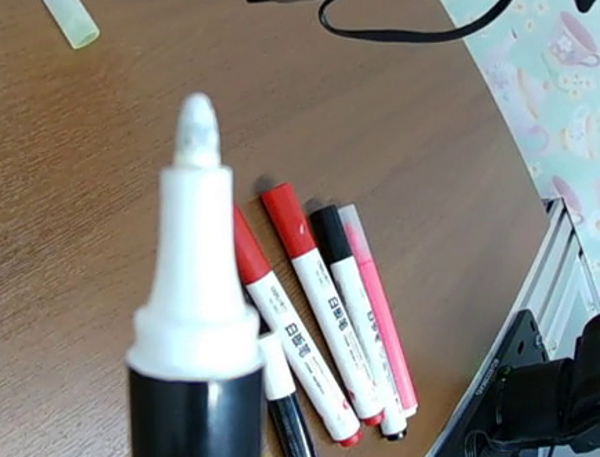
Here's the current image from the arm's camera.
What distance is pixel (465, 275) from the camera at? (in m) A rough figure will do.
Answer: Roughly 0.43 m from the viewpoint.
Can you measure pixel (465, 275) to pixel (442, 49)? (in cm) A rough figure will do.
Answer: It's about 22 cm.
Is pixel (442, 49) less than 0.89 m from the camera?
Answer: yes
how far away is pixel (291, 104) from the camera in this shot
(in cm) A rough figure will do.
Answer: The camera is 35 cm from pixel (291, 104).
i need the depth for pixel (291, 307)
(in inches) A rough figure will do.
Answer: I'd estimate 11 in.
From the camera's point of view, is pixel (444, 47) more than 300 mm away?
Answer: yes
